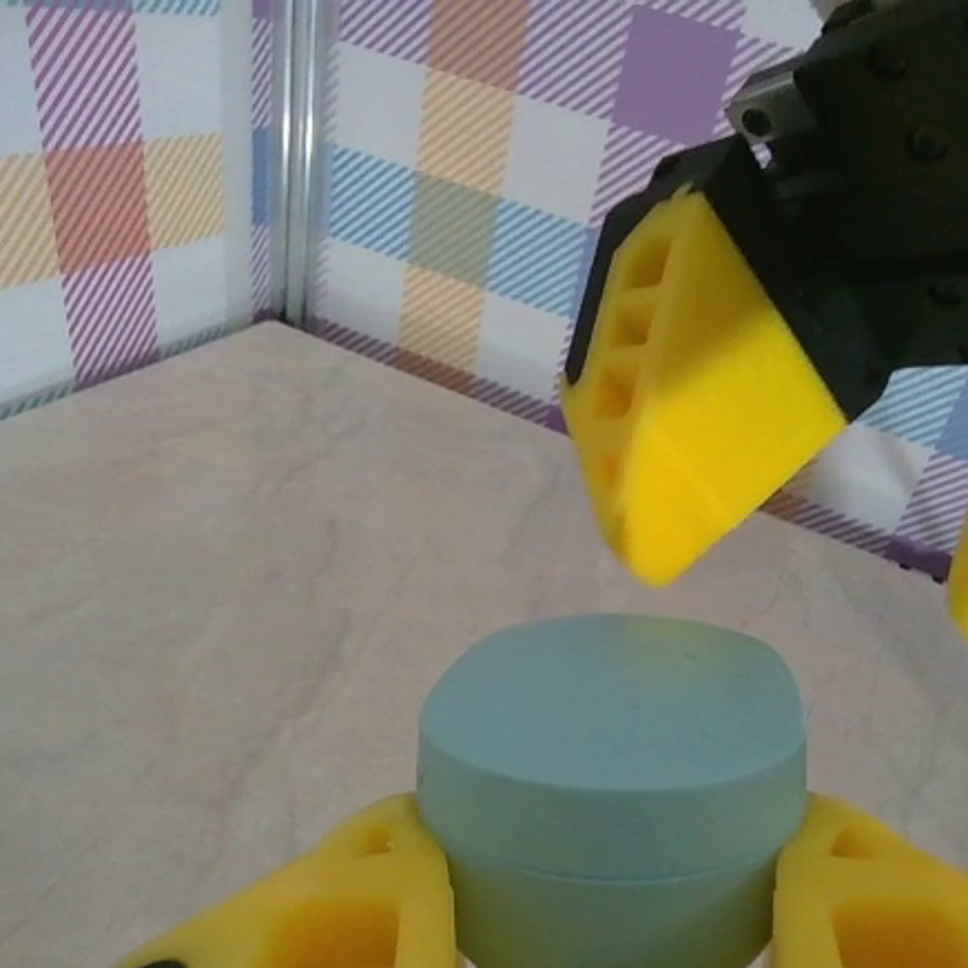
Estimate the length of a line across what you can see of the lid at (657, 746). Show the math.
True span ≈ 3.5 cm
Edges: (419, 746), (802, 746)
Span in the image = 802 - 419 = 383 px
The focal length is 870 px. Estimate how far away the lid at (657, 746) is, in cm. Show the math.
Distance = focal length · true span / span in the image = 870 · 3.5 / 383 = 8.0 cm
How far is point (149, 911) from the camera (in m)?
0.354
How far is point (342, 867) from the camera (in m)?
0.073
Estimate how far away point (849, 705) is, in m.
0.566
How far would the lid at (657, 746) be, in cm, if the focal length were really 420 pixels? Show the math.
Distance = focal length · true span / span in the image = 420 · 3.5 / 383 = 3.8 cm
